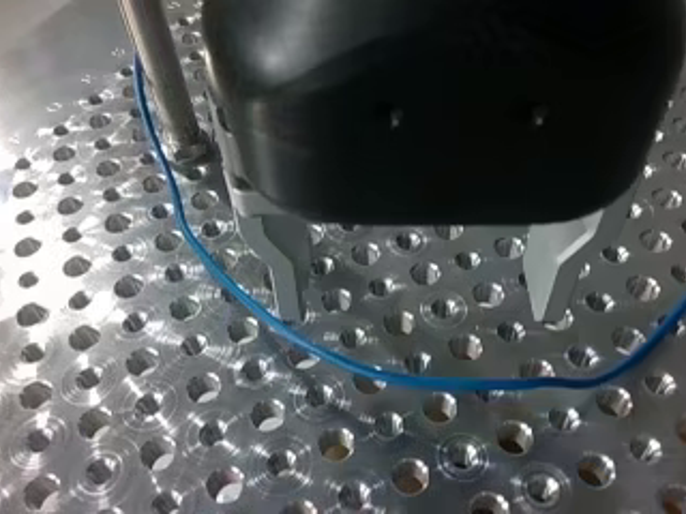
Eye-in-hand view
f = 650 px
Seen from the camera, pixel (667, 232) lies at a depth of 20.0 centimeters.
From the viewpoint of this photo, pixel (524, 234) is 20.0 centimeters away.
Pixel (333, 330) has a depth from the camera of 18.6 centimeters.
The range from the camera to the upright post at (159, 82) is 21.5 centimeters.
